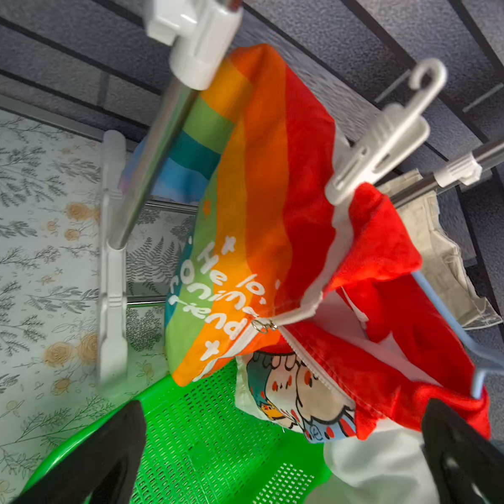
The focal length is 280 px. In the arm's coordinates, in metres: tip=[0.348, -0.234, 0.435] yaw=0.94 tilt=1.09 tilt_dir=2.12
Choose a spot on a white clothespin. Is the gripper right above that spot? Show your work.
White clothespin: pixel (398, 132)
Where the gripper would land: (104, 412)
Error right in the picture ≈ 0.034 m
Error up in the picture ≈ 0.105 m
Picture right, in the arm's axes = (cos(yaw), sin(yaw)) = (cos(0.94), sin(0.94)) = (0.590, 0.808)
Picture up, in the arm's axes = (-sin(yaw), cos(yaw)) = (-0.808, 0.590)
Move = error right × picture right + error up × picture up = 0.034 × (0.590, 0.808) + 0.105 × (-0.808, 0.590) = (-0.065, 0.089) m
Target = tip + move = (0.348, -0.234) + (-0.065, 0.089) = (0.283, -0.145) m
Length of the move = √((-0.065)² + 0.089²) = 0.110 m
Lined up (within 0.02 m)? 0.110 ≥ 0.02, so no
